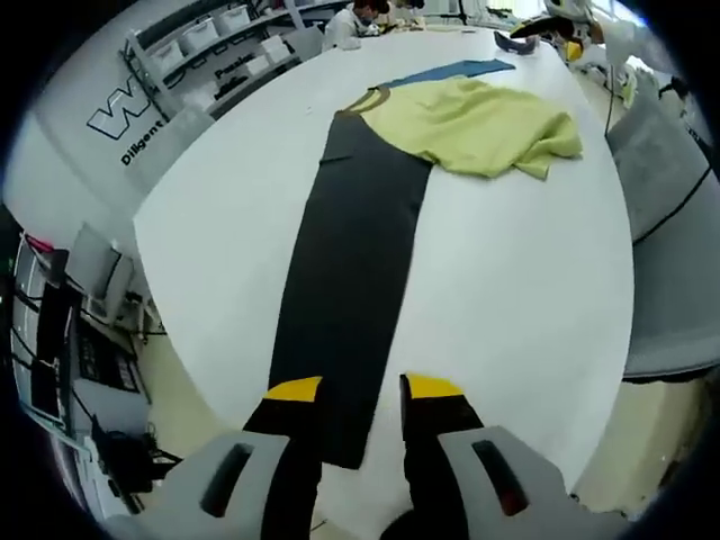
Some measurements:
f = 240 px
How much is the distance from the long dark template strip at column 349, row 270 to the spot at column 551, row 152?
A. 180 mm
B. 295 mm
B.
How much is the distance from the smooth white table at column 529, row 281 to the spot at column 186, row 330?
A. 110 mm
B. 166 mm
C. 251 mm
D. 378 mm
D.
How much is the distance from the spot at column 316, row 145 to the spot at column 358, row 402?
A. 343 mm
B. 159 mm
A.
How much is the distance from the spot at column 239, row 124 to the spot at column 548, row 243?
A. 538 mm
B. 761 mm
B.
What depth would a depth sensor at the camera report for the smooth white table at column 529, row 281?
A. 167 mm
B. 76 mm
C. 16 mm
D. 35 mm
A.
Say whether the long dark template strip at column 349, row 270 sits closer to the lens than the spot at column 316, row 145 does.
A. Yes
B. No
A.
